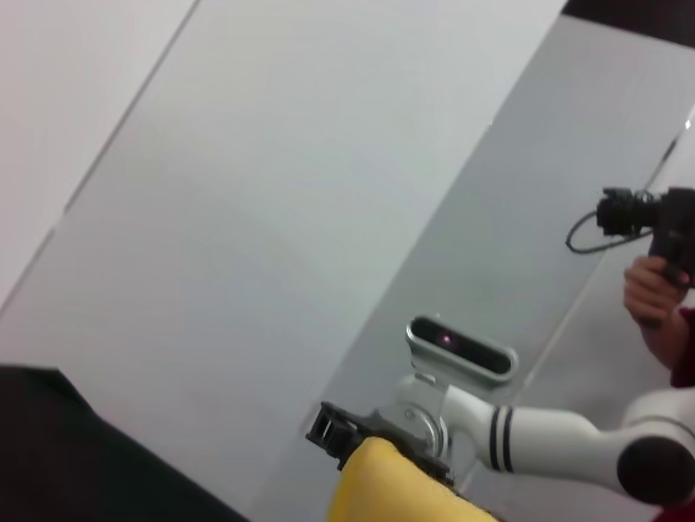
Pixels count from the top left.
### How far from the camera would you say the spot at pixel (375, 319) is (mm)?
1560 mm.

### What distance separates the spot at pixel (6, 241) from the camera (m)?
0.854 m from the camera.

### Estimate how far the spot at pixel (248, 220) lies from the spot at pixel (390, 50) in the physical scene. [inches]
Close to 10.9 in.

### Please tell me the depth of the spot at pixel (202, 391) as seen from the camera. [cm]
It's roughly 91.8 cm from the lens.

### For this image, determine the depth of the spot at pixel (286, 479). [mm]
Looks like 1529 mm.

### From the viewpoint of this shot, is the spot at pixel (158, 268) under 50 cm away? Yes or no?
No.

